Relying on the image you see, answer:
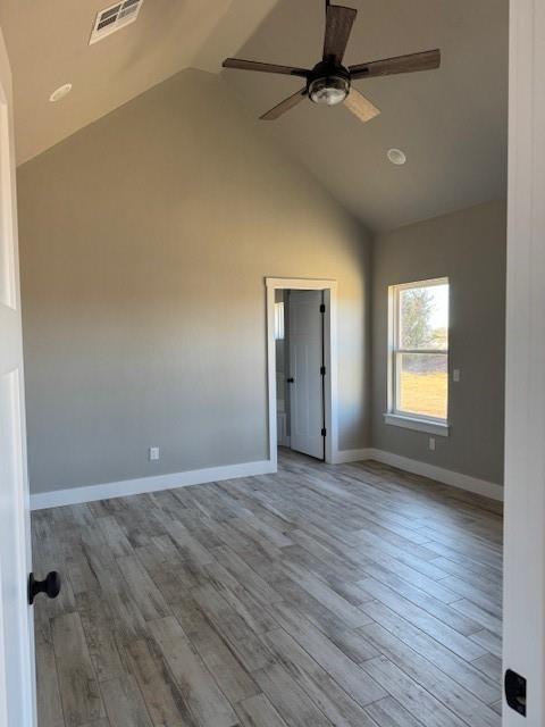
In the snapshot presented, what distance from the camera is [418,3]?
10.1 feet

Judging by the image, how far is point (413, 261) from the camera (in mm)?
5402

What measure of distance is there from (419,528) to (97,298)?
11.7ft

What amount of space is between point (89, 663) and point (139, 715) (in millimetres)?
462

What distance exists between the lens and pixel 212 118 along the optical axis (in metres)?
5.01

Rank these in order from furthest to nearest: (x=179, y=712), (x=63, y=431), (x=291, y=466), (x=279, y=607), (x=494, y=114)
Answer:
(x=291, y=466)
(x=63, y=431)
(x=494, y=114)
(x=279, y=607)
(x=179, y=712)

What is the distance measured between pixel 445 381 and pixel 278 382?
264 centimetres

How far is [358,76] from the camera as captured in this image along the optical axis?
8.63 ft

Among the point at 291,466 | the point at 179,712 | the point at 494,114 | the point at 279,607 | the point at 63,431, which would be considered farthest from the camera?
the point at 291,466

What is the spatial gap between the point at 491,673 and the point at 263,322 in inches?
153

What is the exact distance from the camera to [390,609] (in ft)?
9.05

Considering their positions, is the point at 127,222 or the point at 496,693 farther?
the point at 127,222

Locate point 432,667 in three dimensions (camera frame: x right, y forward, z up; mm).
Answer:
(760, 2268, -1446)

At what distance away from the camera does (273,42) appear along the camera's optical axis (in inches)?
160

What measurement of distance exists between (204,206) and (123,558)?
3.49 meters

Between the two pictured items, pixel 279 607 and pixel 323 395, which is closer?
pixel 279 607

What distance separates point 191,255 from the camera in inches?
197

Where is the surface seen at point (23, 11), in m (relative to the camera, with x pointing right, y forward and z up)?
(-0.90, 1.71, 1.26)

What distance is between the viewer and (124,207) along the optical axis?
467 cm

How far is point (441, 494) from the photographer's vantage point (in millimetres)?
4723

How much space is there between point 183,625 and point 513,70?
2.82 meters

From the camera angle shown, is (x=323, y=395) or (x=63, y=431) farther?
(x=323, y=395)

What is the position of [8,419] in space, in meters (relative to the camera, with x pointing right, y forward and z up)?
(-0.49, 0.89, -0.10)
